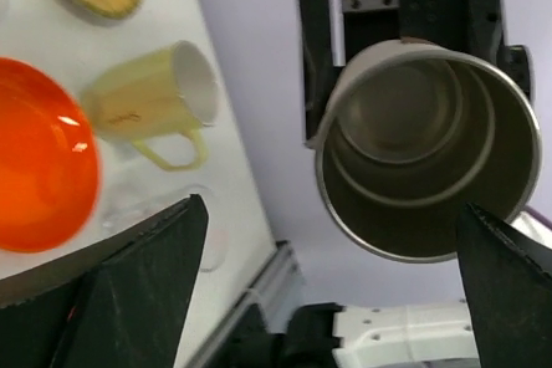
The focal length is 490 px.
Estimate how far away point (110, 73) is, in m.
0.45
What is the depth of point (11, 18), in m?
0.41
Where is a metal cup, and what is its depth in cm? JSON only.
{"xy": [427, 133], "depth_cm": 23.8}
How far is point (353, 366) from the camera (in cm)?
53.8
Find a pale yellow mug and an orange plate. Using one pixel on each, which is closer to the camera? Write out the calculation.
Pale yellow mug: pixel (158, 93), depth ≈ 42.8 cm
Orange plate: pixel (25, 161), depth ≈ 37.8 cm
Compare the depths: 37.8 < 42.8
Answer: orange plate
